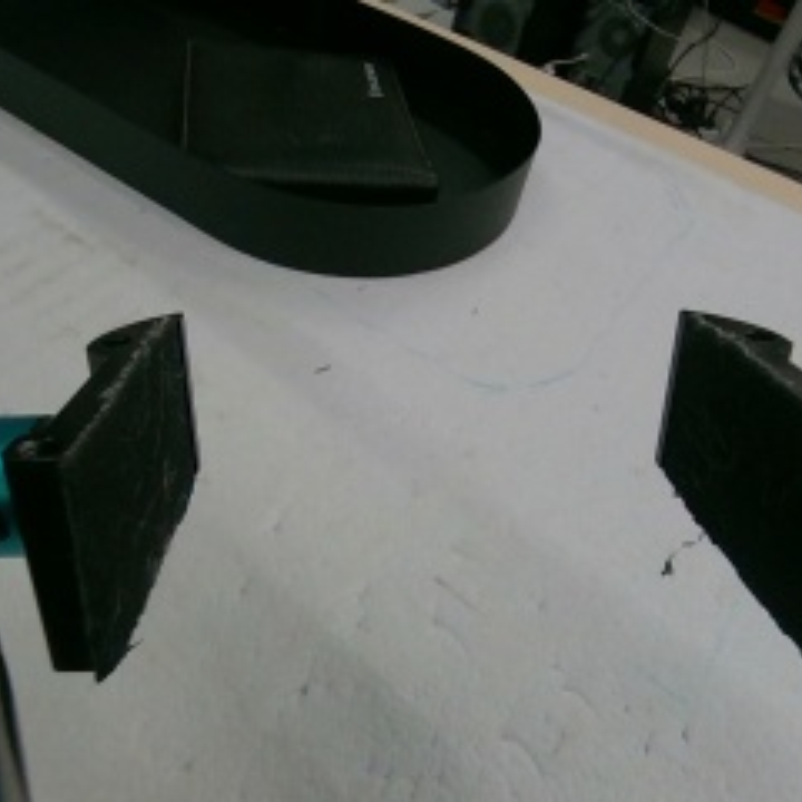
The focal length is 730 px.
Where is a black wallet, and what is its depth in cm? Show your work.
Location: (299, 118)
Edge pixels: (185, 110), (417, 135)
Size in pixels = √((417 - 185)² + (135 - 110)²) = 233 px
Actual size ≈ 9.4 cm
Depth = focal length × actual size / size in pixels = 730 × 9.4 / 233 = 29.5 cm
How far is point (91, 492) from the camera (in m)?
0.077
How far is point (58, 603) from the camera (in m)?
0.075
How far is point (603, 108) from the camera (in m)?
0.415
